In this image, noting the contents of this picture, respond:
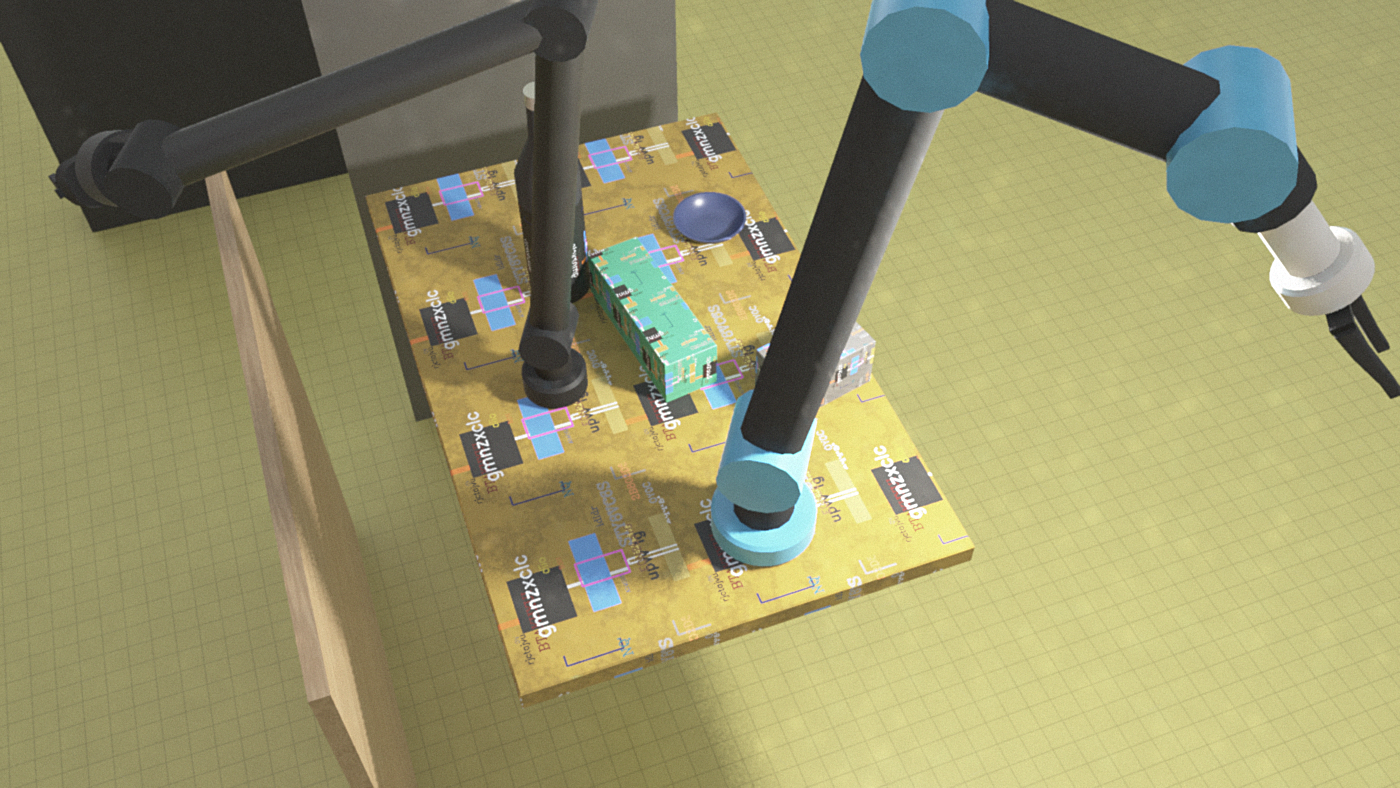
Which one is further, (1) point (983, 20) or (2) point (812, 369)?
(2) point (812, 369)

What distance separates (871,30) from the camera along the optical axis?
35.44 inches

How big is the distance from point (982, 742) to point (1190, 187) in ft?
4.315

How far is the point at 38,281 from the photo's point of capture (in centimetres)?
271.4

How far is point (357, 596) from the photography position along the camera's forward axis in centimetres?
189.5

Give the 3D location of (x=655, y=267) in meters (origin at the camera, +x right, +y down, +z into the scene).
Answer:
(-0.054, -0.153, 1.616)

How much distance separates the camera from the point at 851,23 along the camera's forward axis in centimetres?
326.1

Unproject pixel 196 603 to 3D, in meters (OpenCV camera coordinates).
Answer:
(-0.838, 0.349, 2.230)

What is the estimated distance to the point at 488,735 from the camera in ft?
6.809

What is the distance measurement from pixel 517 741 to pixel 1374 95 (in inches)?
95.15

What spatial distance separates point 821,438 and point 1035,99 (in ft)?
2.159

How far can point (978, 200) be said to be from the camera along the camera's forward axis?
2852 mm

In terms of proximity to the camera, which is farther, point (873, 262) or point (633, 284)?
point (633, 284)

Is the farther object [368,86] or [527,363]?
[527,363]

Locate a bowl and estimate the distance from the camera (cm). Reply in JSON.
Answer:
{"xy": [709, 217], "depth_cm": 176.2}

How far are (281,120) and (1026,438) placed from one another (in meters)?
1.646

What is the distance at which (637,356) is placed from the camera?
5.257ft

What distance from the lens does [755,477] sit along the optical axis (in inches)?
51.74
